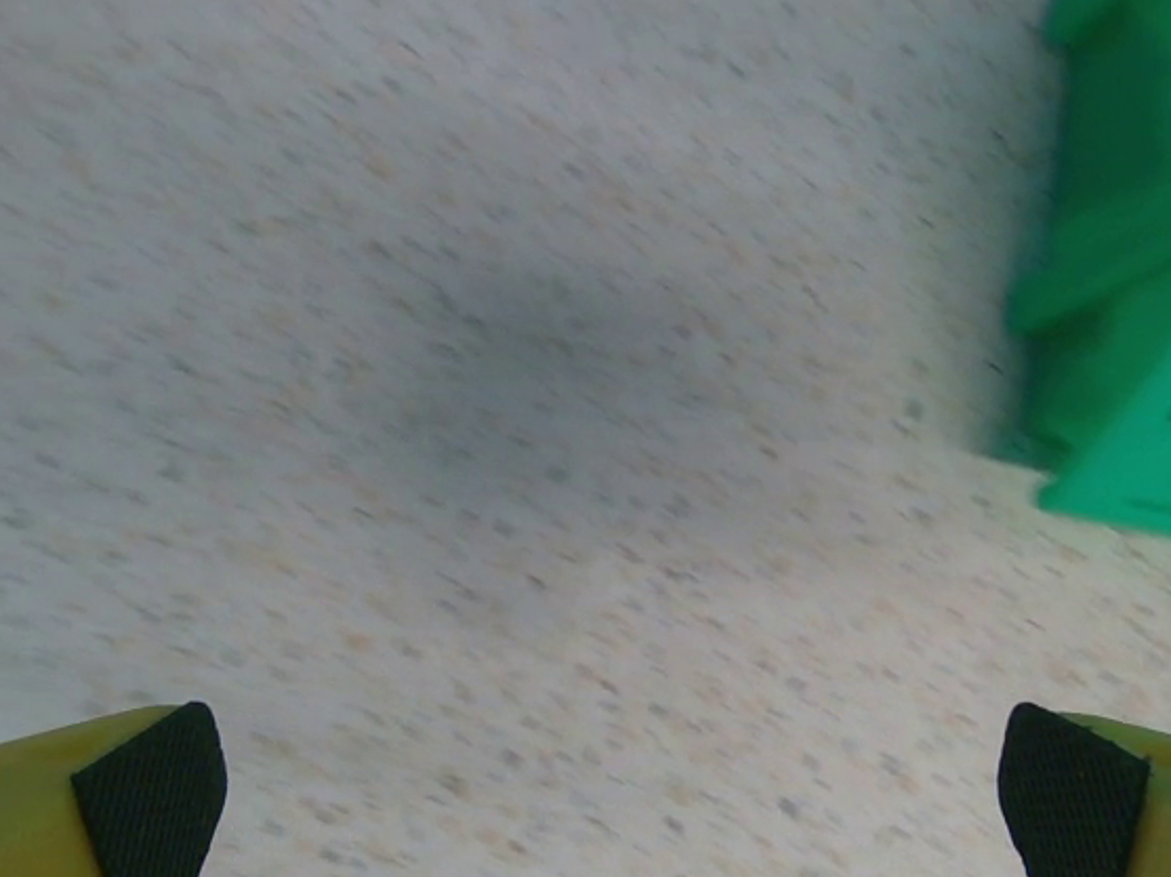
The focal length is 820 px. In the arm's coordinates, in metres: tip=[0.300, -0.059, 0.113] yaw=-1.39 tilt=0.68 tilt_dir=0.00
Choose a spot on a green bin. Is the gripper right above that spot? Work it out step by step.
Green bin: at (1159, 266)
Where the gripper would land: (553, 681)
Error right in the image ≈ 0.118 m
Error up in the image ≈ 0.086 m
Image right, in the arm's axes = (cos(yaw), sin(yaw)) = (cos(-1.39), sin(-1.39)) = (0.180, -0.984)
Image up, in the arm's axes = (-sin(yaw), cos(yaw)) = (0.984, 0.180)
Move = error right × image right + error up × image up = 0.118 × (0.180, -0.984) + 0.086 × (0.984, 0.180) = (0.106, -0.101) m
Goal = tip + move = (0.300, -0.059) + (0.106, -0.101) = (0.406, -0.160) m
Length of the move = √(0.106² + (-0.101)²) = 0.146 m
Lined up (within 0.02 m)? 0.146 ≥ 0.02, so no
